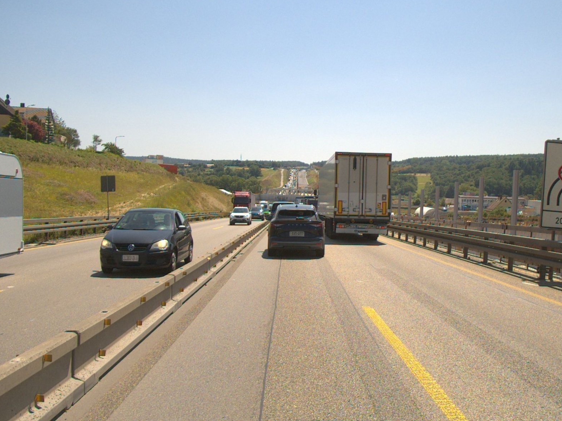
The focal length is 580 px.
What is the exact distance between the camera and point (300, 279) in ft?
40.1

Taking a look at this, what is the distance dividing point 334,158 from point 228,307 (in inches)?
691

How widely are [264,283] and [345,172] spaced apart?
48.7ft

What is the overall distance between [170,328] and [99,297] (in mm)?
2911

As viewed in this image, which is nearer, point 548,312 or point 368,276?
point 548,312

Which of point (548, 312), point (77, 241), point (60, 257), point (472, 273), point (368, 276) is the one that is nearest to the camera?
point (548, 312)

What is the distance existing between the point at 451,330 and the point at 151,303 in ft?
12.6

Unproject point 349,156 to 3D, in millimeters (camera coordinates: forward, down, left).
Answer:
(25889, -2313, -3106)

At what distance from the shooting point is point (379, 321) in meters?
7.91

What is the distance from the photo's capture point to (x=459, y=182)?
123 ft

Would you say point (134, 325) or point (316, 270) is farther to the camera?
point (316, 270)

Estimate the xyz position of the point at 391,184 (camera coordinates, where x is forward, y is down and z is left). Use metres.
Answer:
(25.73, -1.12, -4.98)

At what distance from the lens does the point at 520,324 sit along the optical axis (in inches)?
308

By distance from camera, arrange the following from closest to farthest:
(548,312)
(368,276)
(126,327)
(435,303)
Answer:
(126,327), (548,312), (435,303), (368,276)

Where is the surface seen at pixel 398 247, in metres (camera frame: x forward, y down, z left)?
(23.27, 1.43, -4.80)

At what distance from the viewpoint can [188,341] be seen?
22.0 ft

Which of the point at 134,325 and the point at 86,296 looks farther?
the point at 86,296

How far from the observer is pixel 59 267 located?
14644 mm

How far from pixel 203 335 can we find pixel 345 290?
442cm

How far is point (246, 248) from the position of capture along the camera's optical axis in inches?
838

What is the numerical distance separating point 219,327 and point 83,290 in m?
4.21

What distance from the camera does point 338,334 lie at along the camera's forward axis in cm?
709

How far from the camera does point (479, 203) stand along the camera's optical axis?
32.5 meters
